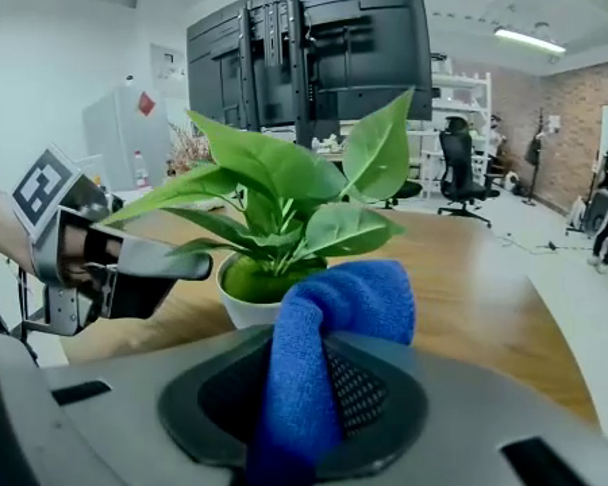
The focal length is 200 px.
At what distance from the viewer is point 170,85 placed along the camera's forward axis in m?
1.476

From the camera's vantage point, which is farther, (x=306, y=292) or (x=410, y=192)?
(x=410, y=192)

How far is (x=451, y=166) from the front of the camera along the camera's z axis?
5.556 feet

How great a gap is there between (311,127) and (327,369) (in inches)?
29.72

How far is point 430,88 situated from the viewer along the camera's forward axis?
519mm

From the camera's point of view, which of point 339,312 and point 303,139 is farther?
point 303,139

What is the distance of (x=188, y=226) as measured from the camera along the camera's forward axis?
1.608ft

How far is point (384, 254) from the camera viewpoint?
0.321 metres

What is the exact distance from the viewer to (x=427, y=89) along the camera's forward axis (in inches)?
20.57

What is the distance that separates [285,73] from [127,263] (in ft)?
2.773

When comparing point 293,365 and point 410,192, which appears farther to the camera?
point 410,192

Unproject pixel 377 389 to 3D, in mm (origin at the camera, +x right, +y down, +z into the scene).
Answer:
(26, 52, 62)

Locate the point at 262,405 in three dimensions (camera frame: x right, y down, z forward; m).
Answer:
(-0.018, 0.073, 0.078)

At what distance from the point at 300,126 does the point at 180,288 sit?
2.019 ft

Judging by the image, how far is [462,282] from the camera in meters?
0.236

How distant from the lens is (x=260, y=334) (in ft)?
0.313

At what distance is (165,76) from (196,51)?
120.5 cm

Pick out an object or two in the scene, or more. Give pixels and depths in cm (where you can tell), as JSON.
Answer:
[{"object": "folded blue terry cloth", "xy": [339, 303], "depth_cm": 10.5}, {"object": "small round white flower pot", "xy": [241, 308]}]
